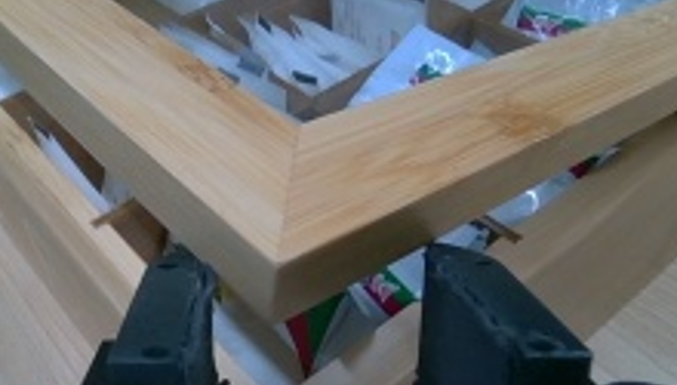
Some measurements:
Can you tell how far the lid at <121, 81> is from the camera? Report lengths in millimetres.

~115mm

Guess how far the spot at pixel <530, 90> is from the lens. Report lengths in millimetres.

~130mm

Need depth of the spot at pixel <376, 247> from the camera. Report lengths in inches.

~3.7in

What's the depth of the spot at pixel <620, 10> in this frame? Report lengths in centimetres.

~22.9cm

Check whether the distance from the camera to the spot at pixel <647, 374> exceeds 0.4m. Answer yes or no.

no

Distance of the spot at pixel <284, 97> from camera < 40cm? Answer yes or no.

yes

